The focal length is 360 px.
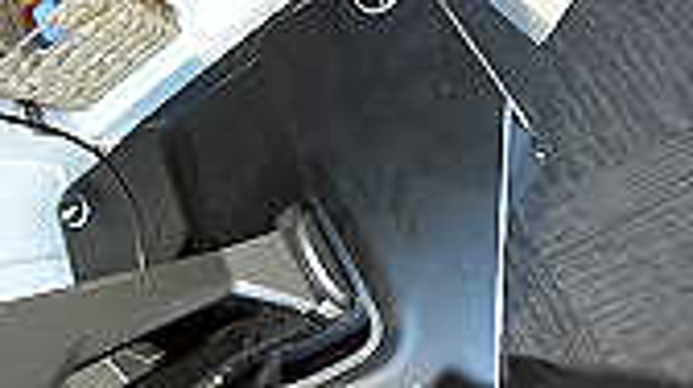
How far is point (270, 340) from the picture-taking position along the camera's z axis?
0.292 m

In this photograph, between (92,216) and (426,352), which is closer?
(426,352)

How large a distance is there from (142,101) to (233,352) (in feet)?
2.403

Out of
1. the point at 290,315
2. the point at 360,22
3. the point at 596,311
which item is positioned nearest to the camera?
the point at 290,315

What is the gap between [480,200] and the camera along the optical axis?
373 mm

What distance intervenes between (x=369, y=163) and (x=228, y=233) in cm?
22.4

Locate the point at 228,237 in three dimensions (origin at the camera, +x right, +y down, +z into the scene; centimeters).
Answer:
(-14.9, 5.6, 50.0)

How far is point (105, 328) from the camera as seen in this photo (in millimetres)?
170

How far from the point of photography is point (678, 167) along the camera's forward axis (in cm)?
57.3

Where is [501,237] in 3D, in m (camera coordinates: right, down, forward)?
(0.165, 0.040, 0.360)

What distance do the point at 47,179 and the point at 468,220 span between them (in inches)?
29.89

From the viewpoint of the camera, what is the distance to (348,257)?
15.41 inches

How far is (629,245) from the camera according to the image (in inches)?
23.31

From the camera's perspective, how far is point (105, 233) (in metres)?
0.549

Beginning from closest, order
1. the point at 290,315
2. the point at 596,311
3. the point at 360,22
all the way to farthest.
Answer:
the point at 290,315
the point at 360,22
the point at 596,311

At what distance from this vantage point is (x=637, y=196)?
589 mm

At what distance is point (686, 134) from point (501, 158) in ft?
1.446

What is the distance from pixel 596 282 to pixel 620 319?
68mm

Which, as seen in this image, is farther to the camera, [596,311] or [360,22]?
[596,311]

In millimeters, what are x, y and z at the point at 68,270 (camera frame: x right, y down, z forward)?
(-476, 130, 635)

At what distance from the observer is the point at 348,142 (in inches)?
16.91

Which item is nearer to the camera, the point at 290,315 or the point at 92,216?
the point at 290,315

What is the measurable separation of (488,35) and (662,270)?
489 millimetres
